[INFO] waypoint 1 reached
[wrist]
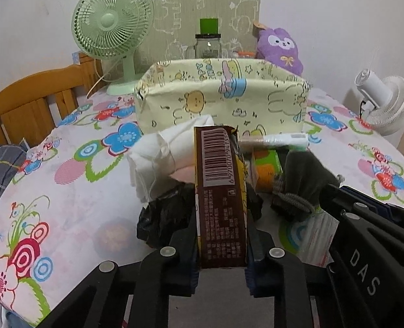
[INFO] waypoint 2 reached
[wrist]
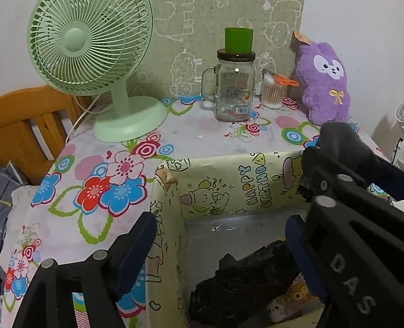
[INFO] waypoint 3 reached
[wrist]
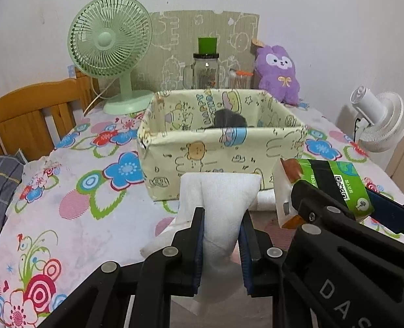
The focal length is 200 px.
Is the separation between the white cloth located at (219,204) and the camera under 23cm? Yes.
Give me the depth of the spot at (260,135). 20.4cm.
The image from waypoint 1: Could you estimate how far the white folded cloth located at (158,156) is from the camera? 13.6cm.
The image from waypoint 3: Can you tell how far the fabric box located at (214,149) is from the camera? 20.8cm.
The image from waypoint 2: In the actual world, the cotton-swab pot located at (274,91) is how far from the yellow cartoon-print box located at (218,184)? 32.9cm.
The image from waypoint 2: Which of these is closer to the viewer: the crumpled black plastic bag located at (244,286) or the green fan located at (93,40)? The crumpled black plastic bag.
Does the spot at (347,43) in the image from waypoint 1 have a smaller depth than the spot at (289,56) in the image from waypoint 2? No.
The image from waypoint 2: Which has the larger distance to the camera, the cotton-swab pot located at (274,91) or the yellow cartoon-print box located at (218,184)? The cotton-swab pot.
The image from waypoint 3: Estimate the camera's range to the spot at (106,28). 32.8cm.
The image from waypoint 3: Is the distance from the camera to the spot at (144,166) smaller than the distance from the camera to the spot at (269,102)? Yes.
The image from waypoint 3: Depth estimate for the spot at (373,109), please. 53.6cm.
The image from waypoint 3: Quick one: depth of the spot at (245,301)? 14.9cm.
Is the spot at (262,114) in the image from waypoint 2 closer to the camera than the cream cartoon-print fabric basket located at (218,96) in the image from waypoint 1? No.
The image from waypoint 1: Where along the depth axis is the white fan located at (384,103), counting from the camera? 50.8cm.
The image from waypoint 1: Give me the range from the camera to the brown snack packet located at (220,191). 9.0cm.
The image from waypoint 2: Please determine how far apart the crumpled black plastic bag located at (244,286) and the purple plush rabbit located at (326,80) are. 42.8cm.
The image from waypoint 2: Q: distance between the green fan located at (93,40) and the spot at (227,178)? 24.6cm.
